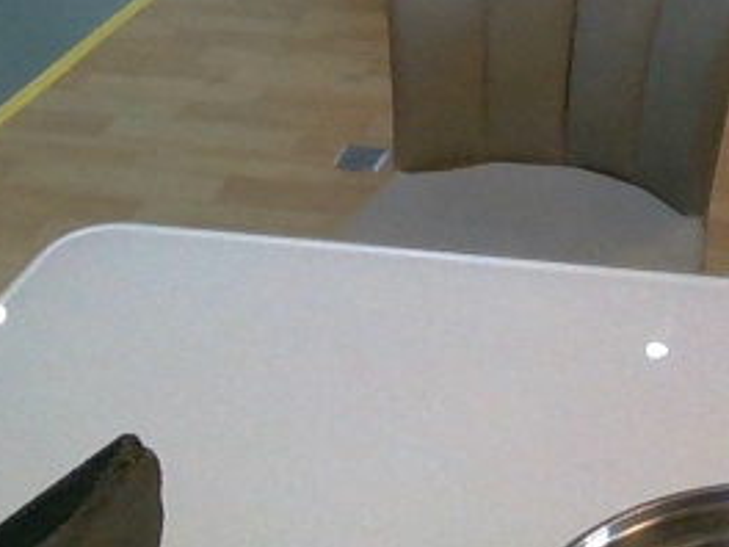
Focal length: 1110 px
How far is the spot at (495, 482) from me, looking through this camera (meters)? 0.614
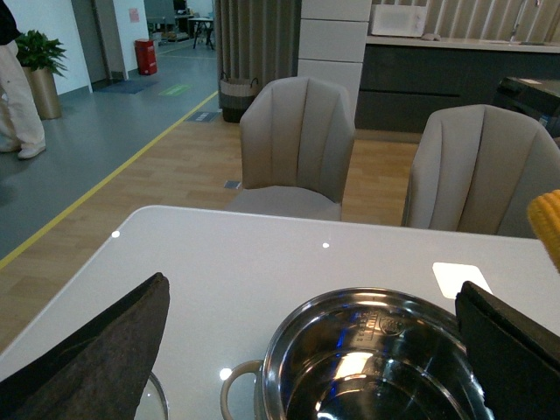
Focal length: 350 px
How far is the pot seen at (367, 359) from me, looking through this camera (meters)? 0.404
